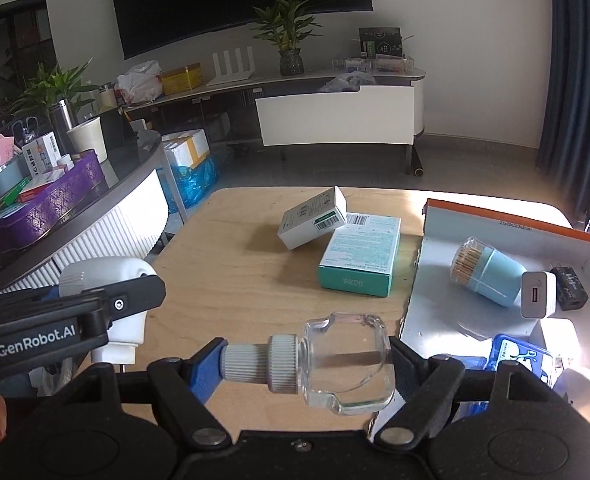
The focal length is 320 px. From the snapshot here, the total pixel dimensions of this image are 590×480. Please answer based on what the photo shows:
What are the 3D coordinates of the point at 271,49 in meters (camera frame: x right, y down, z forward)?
(-0.117, -0.907, 1.340)

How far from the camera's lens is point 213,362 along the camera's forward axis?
109mm

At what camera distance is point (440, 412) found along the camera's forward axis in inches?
2.41

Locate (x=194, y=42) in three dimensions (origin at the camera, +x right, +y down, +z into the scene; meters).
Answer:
(-0.520, -1.027, 1.388)

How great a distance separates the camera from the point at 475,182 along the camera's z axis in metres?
1.190

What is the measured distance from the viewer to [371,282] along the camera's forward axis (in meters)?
0.283

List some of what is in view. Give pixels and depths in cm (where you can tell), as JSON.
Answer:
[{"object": "small box", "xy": [312, 218], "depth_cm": 33.3}, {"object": "toothpick jar", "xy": [488, 272], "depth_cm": 24.4}, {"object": "flat box", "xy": [361, 252], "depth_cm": 30.1}, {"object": "open tray", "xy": [430, 308], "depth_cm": 26.8}, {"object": "clear glass bottle", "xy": [344, 364]}]

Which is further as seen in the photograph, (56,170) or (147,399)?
(56,170)

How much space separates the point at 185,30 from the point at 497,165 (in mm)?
1663

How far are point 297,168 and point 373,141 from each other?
416 mm

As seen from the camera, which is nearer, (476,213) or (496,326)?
(496,326)

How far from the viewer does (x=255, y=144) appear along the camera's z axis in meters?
1.658

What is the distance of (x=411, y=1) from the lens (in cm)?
106.5

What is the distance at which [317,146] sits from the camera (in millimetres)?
1619

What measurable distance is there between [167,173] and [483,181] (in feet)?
3.941

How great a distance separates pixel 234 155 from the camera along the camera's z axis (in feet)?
5.359

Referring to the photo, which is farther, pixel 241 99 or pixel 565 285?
pixel 241 99

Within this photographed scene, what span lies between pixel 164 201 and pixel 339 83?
738mm
